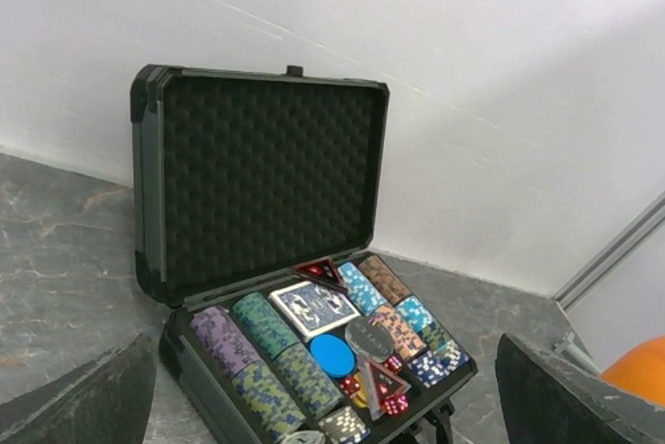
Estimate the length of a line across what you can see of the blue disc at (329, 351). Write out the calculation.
Real span ≈ 4.7 cm
Edge pixels: (316, 338), (349, 371)
Span in pixels = √((349 - 316)² + (371 - 338)²) = 47 px
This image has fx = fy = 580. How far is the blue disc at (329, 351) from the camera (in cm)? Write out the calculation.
Distance from the camera = focal length · real span / span in pixels = 580 · 4.7 / 47 = 58.0 cm
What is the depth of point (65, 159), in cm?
66.8
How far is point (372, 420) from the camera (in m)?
0.564
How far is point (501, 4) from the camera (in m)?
0.675
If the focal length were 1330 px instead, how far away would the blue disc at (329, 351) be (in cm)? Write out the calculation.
Distance from the camera = focal length · real span / span in pixels = 1330 · 4.7 / 47 = 133.0 cm
